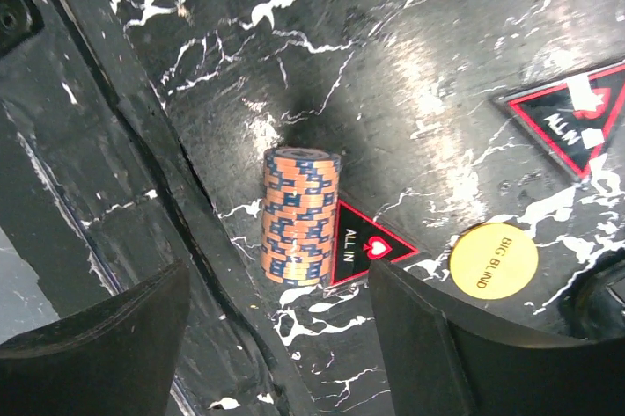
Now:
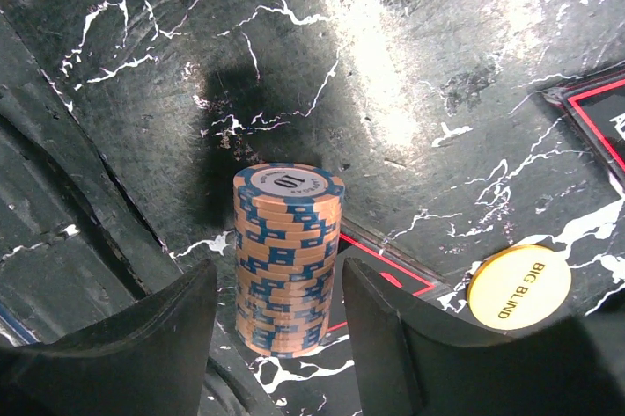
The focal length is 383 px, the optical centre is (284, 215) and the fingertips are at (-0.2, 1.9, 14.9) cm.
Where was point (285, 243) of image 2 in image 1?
[294, 189]
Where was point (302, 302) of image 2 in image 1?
[305, 238]
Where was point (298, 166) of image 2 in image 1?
[312, 149]
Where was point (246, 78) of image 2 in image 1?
[278, 88]
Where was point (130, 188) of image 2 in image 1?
[196, 163]
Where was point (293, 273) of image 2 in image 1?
[299, 213]
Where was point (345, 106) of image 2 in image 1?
[346, 108]
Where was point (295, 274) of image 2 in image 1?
[301, 214]
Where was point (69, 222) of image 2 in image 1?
[151, 188]
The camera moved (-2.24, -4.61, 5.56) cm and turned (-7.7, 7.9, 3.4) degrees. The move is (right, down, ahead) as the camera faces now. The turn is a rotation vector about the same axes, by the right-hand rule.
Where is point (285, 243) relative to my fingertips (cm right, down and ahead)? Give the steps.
Match in image 1: (294, 189)
Lens distortion: small
Without the rotation = (294, 189) rotated by (7.7, -7.9, -3.4) degrees = (237, 137)
Disparity in y = 137 - 243 = -106 px
Pixels from centre = 137 - 215 = -78 px
Depth = (focal length * move down - pixels from centre * move ahead) / disparity = (383 * (-4.61) - (-78) * 5.56) / (-106) = (-1765.63 - (-433.68)) / (-106) = -1331.95 / (-106) = 12.6 cm
Right of the camera = (x - centre x) * depth / focal length = (285 - 284) * 12.6 / 383 = 0.0 cm
Down from the camera = (y - centre y) * depth / focal length = (243 - 215) * 12.6 / 383 = 0.9 cm
From the fingertips = (right, down, depth) - fingertips = (0.0, 0.9, 12.6) - (-0.2, 1.9, 14.9) = (0.2, -1.0, -2.3) cm
Between the fingers? no
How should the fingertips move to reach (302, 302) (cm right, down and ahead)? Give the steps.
Match in image 1: (305, 238)
Lens distortion: small
Without the rotation = (305, 238) rotated by (7.7, -7.9, -3.4) degrees = (252, 187)
Disparity in y = 187 - 302 = -115 px
Pixels from centre = 187 - 215 = -28 px
Depth = (focal length * move down - pixels from centre * move ahead) / disparity = (383 * (-4.61) - (-28) * 5.56) / (-115) = (-1765.63 - (-155.68)) / (-115) = -1609.95 / (-115) = 14.0 cm
Right of the camera = (x - centre x) * depth / focal length = (302 - 284) * 14.0 / 383 = 0.7 cm
Down from the camera = (y - centre y) * depth / focal length = (302 - 215) * 14.0 / 383 = 3.2 cm
From the fingertips = (right, down, depth) - fingertips = (0.7, 3.2, 14.0) - (-0.2, 1.9, 14.9) = (0.9, 1.3, -0.9) cm
Between the fingers? yes
